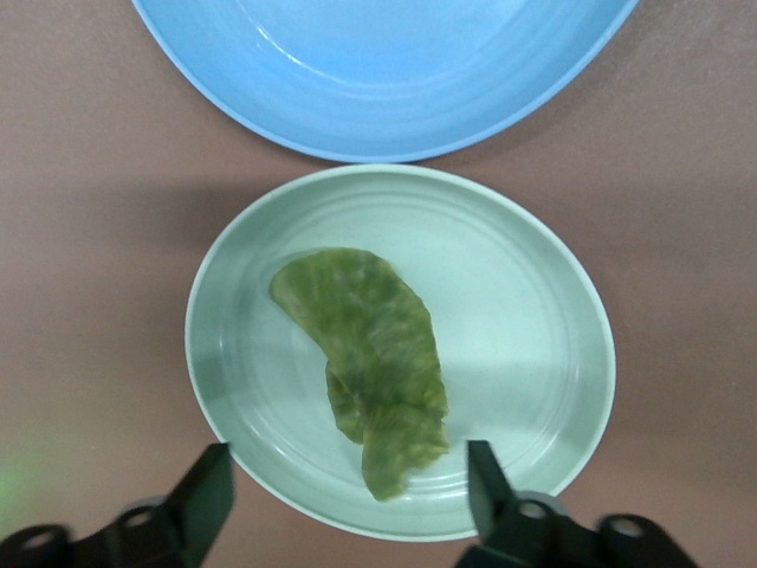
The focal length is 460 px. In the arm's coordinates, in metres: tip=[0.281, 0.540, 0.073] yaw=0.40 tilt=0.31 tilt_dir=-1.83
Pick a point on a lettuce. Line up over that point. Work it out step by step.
Lettuce: at (367, 362)
Where the gripper would land: (379, 373)
Gap right in the image ~ -0.005 m
Gap up in the image ~ 0.005 m
Image right, in the arm's axes = (cos(yaw), sin(yaw)) = (cos(0.40), sin(0.40)) = (0.921, 0.389)
Image up, in the arm's axes = (-sin(yaw), cos(yaw)) = (-0.389, 0.921)
Move = gap right * image right + gap up * image up = -0.005 * (0.921, 0.389) + 0.005 * (-0.389, 0.921) = (-0.007, 0.003) m
Goal = tip + move = (0.281, 0.540) + (-0.007, 0.003) = (0.274, 0.543) m
Distance to move = sqrt((-0.007)**2 + 0.003**2) = 0.008 m
Lined up before moving (within 0.02 m)? 0.008 < 0.02, so yes
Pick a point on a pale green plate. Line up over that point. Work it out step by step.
Pale green plate: at (521, 318)
Where the gripper would land: (379, 373)
Gap right in the image ~ 0.062 m
Gap up in the image ~ 0.026 m
Image right, in the arm's axes = (cos(yaw), sin(yaw)) = (cos(0.40), sin(0.40)) = (0.921, 0.389)
Image up, in the arm's axes = (-sin(yaw), cos(yaw)) = (-0.389, 0.921)
Move = gap right * image right + gap up * image up = 0.062 * (0.921, 0.389) + 0.026 * (-0.389, 0.921) = (0.047, 0.048) m
Goal = tip + move = (0.281, 0.540) + (0.047, 0.048) = (0.328, 0.588) m
Distance to move = sqrt(0.047**2 + 0.048**2) = 0.067 m
Lined up before moving (within 0.02 m)? 0.067 >= 0.02, so no
